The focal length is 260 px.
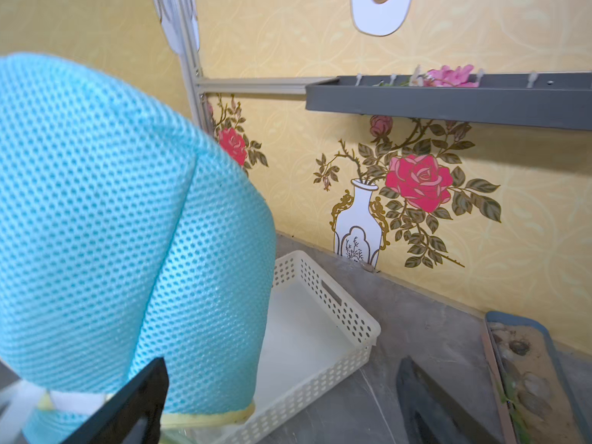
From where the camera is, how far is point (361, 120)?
1.812 feet

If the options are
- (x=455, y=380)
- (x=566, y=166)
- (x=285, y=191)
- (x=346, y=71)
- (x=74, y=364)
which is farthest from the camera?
(x=285, y=191)

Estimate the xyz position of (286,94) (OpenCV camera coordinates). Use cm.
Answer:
(-2.6, -28.9, 62.8)

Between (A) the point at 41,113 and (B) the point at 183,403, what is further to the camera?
(B) the point at 183,403

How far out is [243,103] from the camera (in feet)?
2.338

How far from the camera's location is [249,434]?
0.348 meters

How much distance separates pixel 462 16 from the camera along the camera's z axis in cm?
40.7

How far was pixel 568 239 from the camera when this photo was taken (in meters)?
0.444

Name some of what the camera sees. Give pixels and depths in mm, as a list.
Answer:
- bag (94, 215): 95 mm
- sand-filled tray (520, 371): 429 mm
- white perforated basket (331, 311): 539 mm

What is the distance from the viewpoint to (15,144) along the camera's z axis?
0.086 m

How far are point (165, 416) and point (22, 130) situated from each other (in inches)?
5.32

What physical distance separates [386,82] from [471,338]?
0.477 metres

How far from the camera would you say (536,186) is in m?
0.440

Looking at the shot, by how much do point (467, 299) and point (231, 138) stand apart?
28.81 inches

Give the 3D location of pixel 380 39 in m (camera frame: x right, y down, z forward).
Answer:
(0.148, -0.304, 0.474)

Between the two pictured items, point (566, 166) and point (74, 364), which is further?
point (566, 166)

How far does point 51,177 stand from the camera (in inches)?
3.50

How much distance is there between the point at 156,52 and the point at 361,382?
0.868 m
